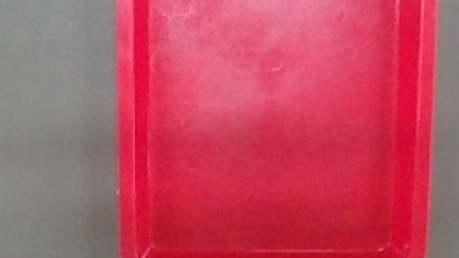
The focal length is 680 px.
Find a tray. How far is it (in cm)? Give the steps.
Pixel: (277, 41)
Endpoints: (120, 92), (431, 92)
Span in pixels = 431 - 120 = 311 px
True span: about 26.1 cm
Depth = focal length * true span / span in pixels = 680 * 26.1 / 311 = 57.1 cm
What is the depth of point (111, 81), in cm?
59.3
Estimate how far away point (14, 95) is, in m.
0.59
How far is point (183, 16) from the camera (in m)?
0.58
